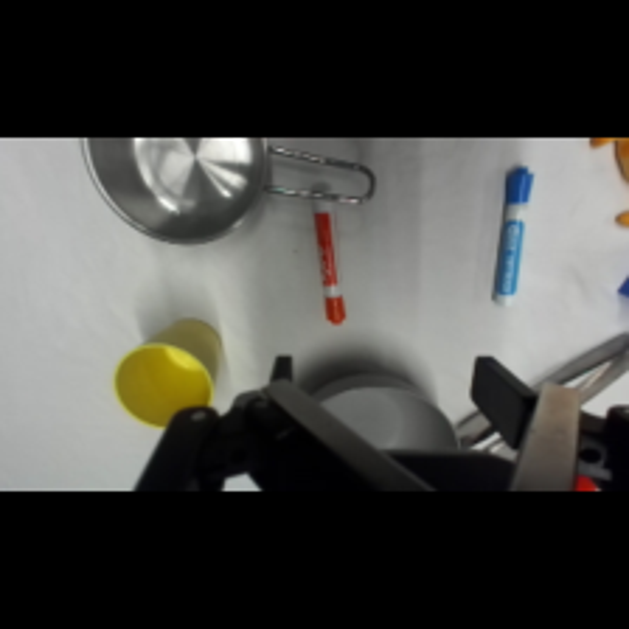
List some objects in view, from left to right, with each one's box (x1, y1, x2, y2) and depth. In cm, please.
stainless steel pan: [84, 138, 376, 244], 29.6 cm
yellow cup: [115, 320, 222, 427], 34.5 cm
red marker: [314, 202, 345, 326], 30.0 cm
blue marker: [494, 168, 534, 306], 29.6 cm
blue plastic object: [505, 168, 534, 205], 29.8 cm

